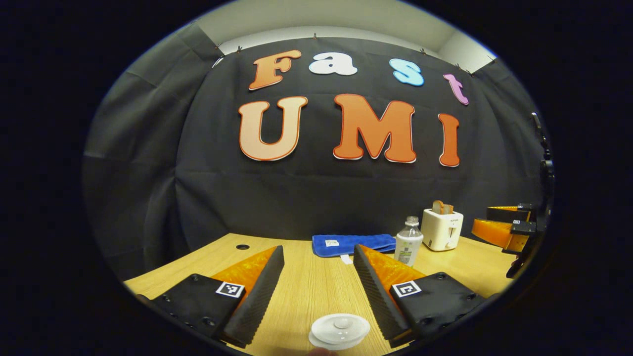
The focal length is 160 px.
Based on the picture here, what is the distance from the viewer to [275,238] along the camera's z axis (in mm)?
668

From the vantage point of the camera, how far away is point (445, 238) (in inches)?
15.33

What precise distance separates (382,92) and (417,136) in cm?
27.9

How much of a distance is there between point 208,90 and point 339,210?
0.971 m

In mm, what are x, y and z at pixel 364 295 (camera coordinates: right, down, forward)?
(116, 312, 271)

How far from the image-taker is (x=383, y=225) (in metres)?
0.617

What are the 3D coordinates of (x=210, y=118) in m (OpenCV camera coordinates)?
(-0.515, -0.346, 0.590)

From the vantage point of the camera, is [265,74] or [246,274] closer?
[246,274]

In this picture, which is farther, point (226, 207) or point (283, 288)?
point (226, 207)

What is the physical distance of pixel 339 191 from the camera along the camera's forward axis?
63.0cm

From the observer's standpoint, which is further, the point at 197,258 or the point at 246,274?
the point at 197,258

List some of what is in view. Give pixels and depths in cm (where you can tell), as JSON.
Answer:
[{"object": "table", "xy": [306, 277], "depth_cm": 37.5}, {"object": "white teacup lid", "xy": [340, 330]}]

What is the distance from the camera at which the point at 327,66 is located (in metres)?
0.597

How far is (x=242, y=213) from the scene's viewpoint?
0.656 meters

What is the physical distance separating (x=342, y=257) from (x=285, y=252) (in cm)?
21.5

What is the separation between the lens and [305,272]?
15.92 inches

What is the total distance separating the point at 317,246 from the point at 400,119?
0.690 m

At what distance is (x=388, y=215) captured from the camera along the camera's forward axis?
609mm
